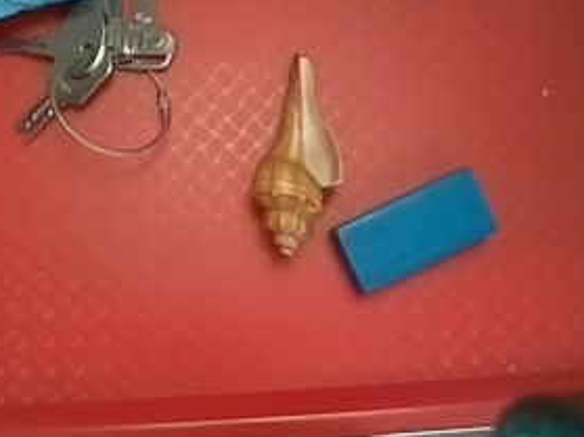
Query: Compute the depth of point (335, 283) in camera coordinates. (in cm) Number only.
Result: 29.6
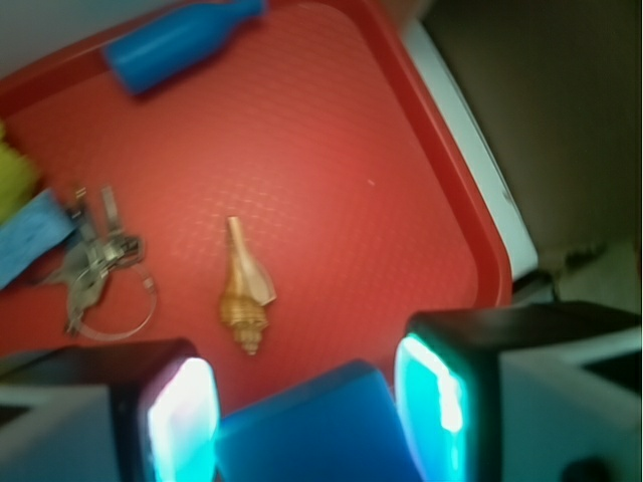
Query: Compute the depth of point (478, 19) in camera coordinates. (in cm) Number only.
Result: 21.1
